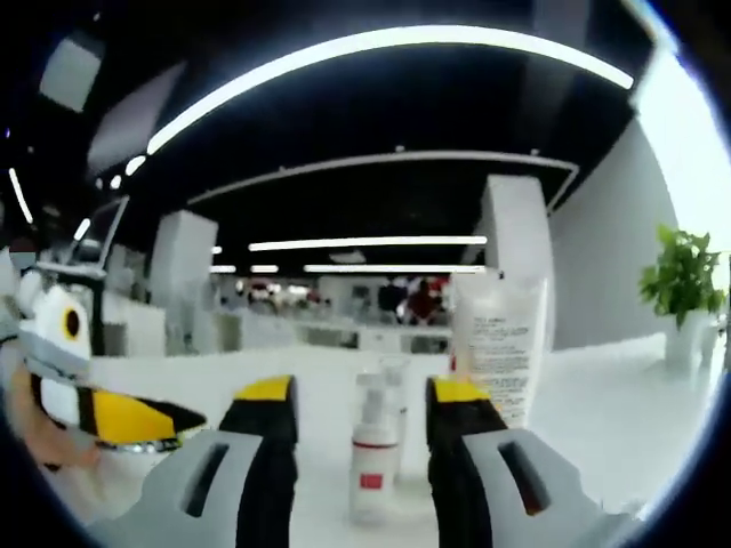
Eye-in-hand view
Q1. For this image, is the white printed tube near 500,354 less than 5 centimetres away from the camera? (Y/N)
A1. N

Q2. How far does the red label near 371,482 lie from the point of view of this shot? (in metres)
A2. 0.110 metres

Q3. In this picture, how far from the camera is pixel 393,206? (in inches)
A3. 145.1 inches

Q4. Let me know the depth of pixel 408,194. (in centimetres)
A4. 333.8 centimetres

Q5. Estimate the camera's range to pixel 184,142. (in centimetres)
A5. 231.1 centimetres

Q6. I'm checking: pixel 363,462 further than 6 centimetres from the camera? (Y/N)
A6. Y

